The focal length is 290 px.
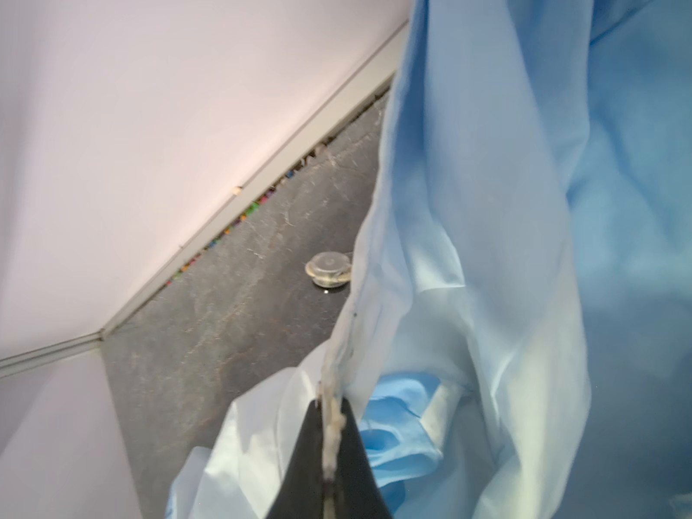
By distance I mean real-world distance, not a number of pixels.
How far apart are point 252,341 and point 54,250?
21.5cm

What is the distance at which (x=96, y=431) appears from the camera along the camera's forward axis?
64.0 cm

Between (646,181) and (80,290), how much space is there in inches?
23.15

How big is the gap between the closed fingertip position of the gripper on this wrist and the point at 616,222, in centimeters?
15.9

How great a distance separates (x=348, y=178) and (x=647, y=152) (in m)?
0.159

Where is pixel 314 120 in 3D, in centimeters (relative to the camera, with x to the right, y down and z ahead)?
(-2.7, -10.9, 23.8)

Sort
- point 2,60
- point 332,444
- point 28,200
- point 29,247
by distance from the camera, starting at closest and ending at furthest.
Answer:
point 332,444 < point 2,60 < point 28,200 < point 29,247

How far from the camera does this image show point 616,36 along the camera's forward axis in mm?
133

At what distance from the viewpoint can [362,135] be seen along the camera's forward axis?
0.215 metres

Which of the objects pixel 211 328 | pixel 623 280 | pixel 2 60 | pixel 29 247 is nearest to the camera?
pixel 2 60

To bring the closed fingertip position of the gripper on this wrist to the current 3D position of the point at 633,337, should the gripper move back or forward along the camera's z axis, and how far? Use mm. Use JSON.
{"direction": "forward", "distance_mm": 55}

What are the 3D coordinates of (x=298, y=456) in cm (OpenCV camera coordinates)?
(-1.2, 4.4, 7.0)

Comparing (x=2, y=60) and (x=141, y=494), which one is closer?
(x=2, y=60)

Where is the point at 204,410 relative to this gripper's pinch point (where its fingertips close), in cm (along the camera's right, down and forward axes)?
(-19.2, 15.1, 30.4)

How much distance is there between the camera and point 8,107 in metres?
0.128

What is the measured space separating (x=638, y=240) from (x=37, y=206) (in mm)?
376

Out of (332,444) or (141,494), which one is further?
(141,494)

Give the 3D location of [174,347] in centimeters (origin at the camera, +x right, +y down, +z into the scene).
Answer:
(-26.1, 12.5, 42.7)

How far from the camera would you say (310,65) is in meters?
0.184

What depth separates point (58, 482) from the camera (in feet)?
1.888

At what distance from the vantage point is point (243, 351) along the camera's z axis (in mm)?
330

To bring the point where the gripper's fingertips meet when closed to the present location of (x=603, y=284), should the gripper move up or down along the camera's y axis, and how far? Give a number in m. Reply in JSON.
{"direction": "up", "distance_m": 0.036}

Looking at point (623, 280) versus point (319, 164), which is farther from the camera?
point (319, 164)

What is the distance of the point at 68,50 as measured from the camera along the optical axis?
11.6 centimetres

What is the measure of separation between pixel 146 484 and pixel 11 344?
35.9 cm

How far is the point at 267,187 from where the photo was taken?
0.283 meters

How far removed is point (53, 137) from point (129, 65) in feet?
0.229
